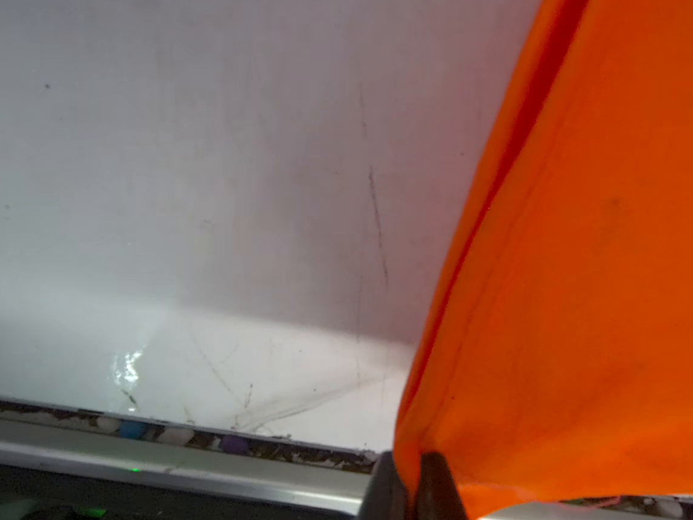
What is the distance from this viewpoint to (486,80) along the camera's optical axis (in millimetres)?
83

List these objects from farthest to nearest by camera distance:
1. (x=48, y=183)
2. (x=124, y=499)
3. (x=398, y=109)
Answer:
(x=124, y=499) → (x=48, y=183) → (x=398, y=109)

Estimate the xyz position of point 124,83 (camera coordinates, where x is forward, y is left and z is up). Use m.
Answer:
(0.100, 0.048, 0.037)

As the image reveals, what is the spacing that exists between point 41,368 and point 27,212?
0.054 metres

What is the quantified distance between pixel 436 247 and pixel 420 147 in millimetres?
25

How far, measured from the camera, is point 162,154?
0.106 metres

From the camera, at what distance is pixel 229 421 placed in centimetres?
14.9

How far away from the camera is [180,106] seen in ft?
0.329

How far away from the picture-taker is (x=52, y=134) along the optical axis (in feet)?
0.358

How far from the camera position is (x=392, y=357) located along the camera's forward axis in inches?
4.92

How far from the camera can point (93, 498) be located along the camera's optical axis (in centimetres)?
17.4

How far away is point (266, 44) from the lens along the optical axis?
90mm

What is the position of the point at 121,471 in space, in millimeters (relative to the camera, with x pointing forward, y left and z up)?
(176, 84, -76)

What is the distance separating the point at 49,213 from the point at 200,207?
0.130ft

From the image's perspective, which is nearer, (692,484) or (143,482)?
(692,484)

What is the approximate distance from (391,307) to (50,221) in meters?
0.092

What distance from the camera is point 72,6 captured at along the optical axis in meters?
0.095

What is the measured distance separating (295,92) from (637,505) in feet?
0.657

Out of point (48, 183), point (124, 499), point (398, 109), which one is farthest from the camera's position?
point (124, 499)

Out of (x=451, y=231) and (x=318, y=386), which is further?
(x=318, y=386)

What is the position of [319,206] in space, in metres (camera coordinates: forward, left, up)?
(0.106, 0.006, 0.013)

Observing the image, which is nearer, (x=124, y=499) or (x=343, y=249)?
(x=343, y=249)

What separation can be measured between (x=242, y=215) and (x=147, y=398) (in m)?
0.076
